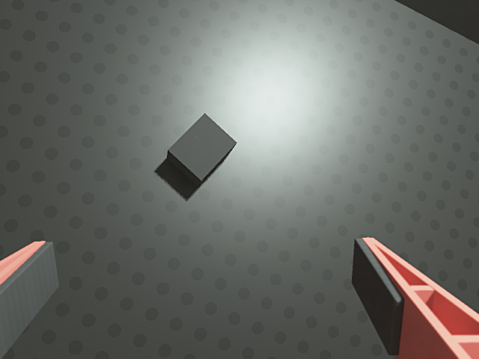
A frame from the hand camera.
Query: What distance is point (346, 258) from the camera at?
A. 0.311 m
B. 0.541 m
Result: A.
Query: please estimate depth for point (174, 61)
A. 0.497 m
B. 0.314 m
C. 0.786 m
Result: B.
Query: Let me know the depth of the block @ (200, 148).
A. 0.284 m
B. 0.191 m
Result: A.
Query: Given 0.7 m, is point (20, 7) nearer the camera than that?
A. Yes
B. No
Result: A.
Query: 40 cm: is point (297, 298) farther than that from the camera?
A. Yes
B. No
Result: B.
